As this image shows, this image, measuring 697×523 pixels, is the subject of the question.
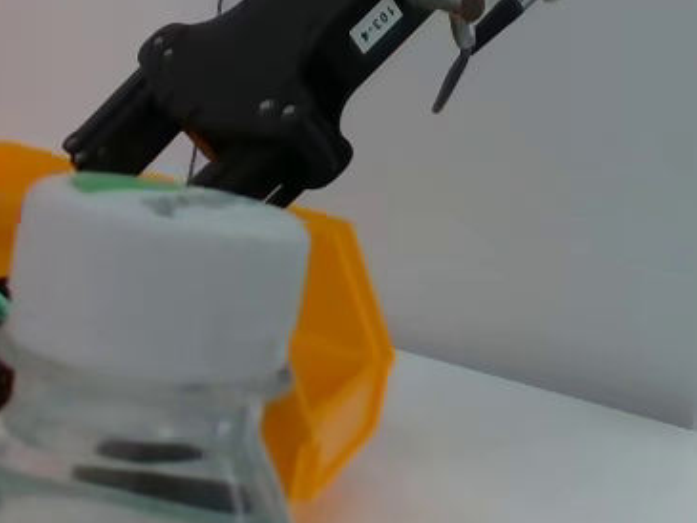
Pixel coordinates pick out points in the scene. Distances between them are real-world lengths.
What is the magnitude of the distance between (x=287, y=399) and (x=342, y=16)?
0.143 metres

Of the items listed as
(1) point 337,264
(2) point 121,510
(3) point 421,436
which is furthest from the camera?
(3) point 421,436

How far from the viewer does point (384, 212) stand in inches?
33.36

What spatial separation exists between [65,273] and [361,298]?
43.4cm

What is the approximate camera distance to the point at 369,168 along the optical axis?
845 mm

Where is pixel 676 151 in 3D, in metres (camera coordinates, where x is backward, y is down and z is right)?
(-0.781, -0.075, 0.224)

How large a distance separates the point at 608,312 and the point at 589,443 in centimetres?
15.5

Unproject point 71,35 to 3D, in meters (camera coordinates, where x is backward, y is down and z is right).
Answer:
(-0.688, -0.131, -0.159)

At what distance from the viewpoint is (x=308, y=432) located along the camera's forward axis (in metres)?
0.436

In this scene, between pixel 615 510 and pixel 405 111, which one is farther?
pixel 405 111

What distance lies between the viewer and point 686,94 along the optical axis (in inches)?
30.44

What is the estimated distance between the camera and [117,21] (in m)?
0.729

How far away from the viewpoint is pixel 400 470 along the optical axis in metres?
0.583

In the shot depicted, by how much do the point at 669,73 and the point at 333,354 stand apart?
356mm

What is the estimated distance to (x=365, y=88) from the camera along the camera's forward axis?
836mm

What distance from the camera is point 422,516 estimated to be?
530mm

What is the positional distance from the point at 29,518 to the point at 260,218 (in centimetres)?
4.1

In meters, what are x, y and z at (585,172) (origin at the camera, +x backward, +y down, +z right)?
(-0.801, -0.062, 0.165)

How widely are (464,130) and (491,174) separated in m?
0.037

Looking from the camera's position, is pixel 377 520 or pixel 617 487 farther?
pixel 617 487

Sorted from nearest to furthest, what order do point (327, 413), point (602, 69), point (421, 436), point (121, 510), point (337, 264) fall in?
point (121, 510) < point (327, 413) < point (337, 264) < point (421, 436) < point (602, 69)

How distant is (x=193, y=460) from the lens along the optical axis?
5.20 inches

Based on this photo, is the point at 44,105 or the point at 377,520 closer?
the point at 377,520
